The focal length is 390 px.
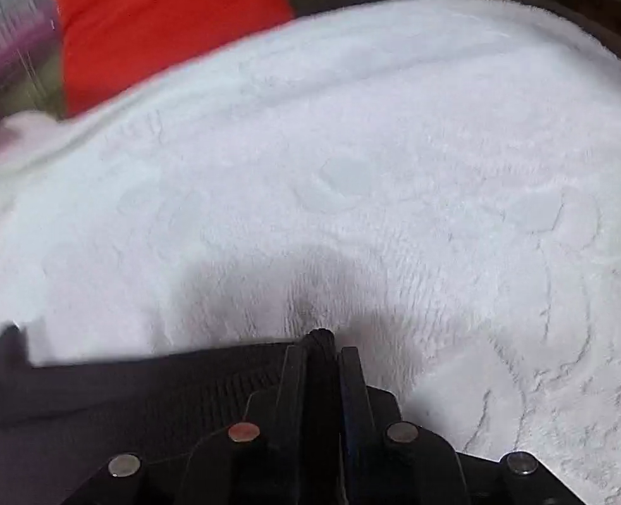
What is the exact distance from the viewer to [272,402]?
0.296 ft

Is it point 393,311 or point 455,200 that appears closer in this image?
point 393,311

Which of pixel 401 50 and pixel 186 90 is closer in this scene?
pixel 401 50

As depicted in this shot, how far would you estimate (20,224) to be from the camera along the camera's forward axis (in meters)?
0.32

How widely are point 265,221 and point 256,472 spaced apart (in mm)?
153

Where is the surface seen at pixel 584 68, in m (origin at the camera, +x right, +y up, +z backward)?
(0.221, 0.150, -0.230)

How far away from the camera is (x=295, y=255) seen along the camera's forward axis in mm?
186

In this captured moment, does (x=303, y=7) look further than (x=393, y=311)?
Yes

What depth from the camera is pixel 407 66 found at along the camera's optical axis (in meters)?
0.27

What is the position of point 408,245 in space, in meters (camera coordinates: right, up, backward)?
(0.044, 0.003, -0.172)

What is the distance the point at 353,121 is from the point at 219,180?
94 millimetres

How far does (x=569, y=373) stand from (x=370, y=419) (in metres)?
0.09

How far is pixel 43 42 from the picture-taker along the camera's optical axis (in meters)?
0.63

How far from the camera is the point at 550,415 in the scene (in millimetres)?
110

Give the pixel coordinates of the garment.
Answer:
[70, 416]

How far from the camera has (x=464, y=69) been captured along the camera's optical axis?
0.25 meters

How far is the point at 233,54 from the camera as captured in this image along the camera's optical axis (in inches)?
16.04

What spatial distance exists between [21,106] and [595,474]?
3.761 feet
